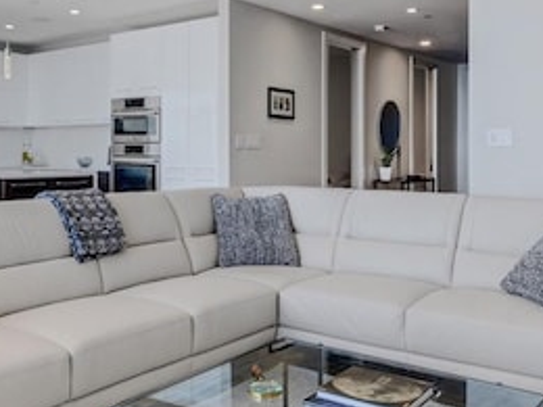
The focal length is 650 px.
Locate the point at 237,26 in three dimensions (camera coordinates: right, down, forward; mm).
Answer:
(-331, -1645, 5875)

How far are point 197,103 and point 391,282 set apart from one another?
10.4 ft

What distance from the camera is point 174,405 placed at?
1931 millimetres

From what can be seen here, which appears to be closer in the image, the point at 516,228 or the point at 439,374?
the point at 439,374

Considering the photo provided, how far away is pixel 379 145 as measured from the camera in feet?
26.7

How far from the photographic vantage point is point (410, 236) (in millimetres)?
3630

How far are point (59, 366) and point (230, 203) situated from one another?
70.1 inches

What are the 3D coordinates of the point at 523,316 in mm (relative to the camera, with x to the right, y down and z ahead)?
(997, 442, 2837)

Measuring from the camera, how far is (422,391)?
6.75ft

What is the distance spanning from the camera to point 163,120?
620 cm

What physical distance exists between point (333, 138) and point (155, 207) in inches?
161

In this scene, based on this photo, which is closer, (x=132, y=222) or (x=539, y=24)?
(x=132, y=222)

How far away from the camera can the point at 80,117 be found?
23.3 ft

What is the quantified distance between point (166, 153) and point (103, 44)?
162 centimetres

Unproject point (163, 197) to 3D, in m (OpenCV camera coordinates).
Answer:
(-0.61, -0.04, 3.61)

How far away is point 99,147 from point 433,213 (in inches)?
193

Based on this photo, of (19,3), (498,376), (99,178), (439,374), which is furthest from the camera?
(99,178)

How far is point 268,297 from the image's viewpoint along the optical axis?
10.6 feet

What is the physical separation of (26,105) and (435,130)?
5.78 meters

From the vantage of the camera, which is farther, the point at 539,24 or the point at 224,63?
the point at 224,63

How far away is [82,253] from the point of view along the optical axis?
2.96 metres

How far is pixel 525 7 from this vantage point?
4569mm

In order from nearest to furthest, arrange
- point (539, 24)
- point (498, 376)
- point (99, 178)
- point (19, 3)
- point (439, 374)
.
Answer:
point (439, 374), point (498, 376), point (539, 24), point (19, 3), point (99, 178)
